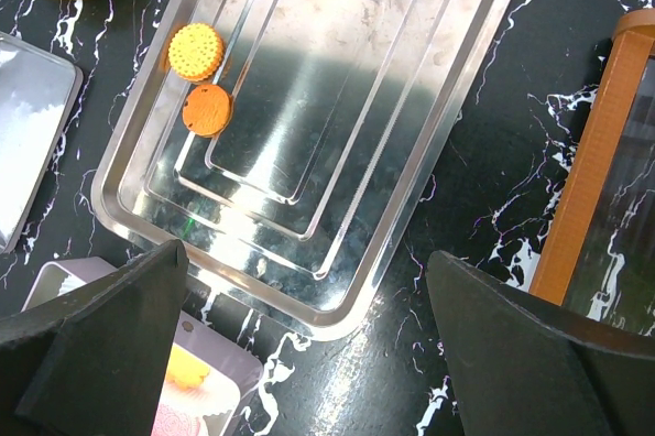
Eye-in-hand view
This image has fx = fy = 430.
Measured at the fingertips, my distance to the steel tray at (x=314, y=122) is 0.213 meters.
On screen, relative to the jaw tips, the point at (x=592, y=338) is lower.
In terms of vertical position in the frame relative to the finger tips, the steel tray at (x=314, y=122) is further up.
